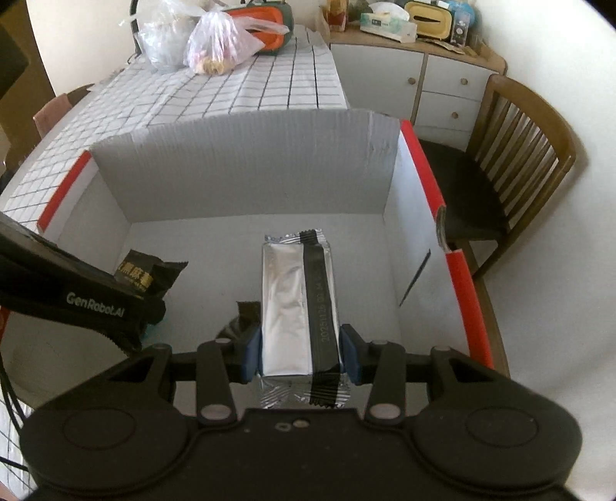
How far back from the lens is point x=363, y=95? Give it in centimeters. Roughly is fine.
76 centimeters
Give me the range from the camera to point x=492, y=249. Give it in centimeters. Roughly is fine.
83 centimeters
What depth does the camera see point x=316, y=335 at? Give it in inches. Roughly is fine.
5 inches
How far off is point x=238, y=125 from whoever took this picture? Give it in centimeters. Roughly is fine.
20 centimeters
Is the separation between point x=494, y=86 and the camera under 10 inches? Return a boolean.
false
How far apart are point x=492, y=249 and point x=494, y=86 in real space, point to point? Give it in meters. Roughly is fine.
0.55 meters
